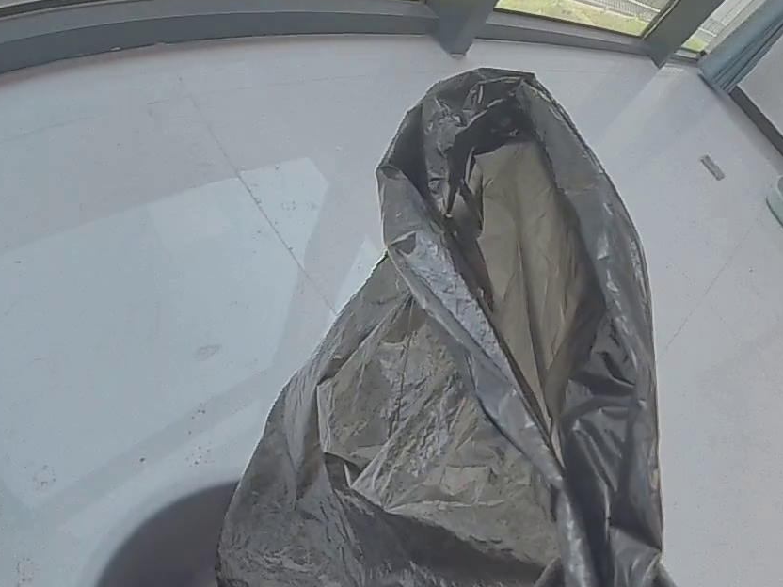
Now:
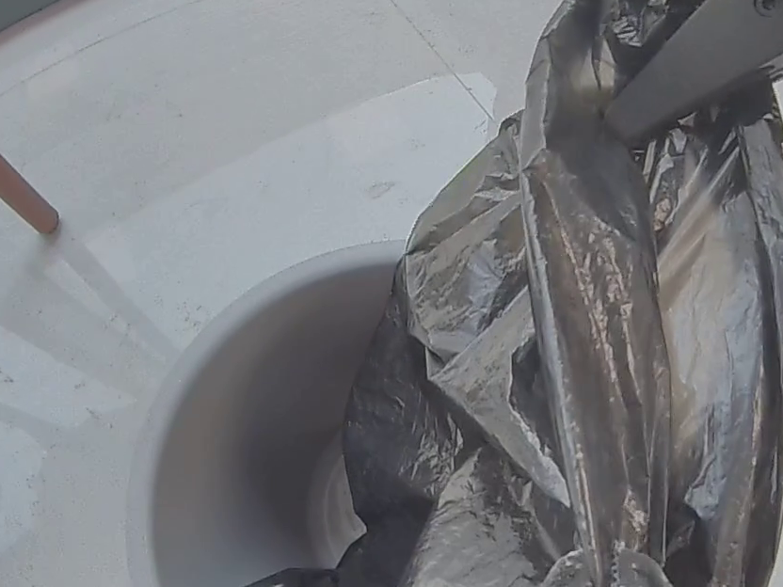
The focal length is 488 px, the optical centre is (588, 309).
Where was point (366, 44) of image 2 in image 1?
[197, 197]
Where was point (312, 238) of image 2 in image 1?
[146, 399]
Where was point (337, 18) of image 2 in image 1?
[171, 166]
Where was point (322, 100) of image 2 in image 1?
[153, 256]
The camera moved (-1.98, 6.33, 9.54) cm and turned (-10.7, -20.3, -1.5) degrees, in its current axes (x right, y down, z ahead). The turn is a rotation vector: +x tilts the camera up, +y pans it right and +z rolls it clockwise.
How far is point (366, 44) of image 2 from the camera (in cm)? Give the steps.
In image 1: (197, 197)
Lens distortion: too large to triangulate
Depth by eye ≈ 52.3 cm
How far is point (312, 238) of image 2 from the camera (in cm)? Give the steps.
In image 1: (146, 399)
Lens distortion: too large to triangulate
Depth by eye ≈ 43.2 cm
